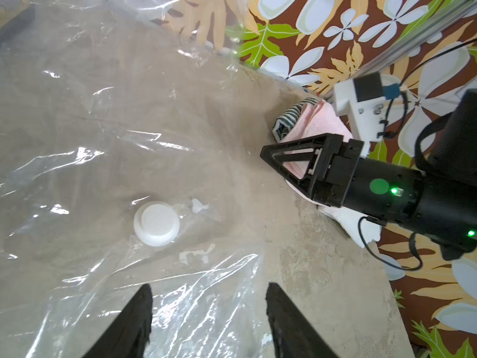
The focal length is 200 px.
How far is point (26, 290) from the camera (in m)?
0.192
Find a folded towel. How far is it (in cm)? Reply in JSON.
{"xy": [314, 126], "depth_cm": 45.2}
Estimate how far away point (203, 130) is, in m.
0.370
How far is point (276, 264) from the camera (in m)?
0.358
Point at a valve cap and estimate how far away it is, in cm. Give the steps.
Position in the image: (156, 223)
Edge pixels: (133, 224), (180, 224)
Apparent size = 180 - 133 = 47 px
Real size ≈ 5.5 cm
Distance from the camera = focal length * real size / apparent size = 200 * 5.5 / 47 = 23.4 cm
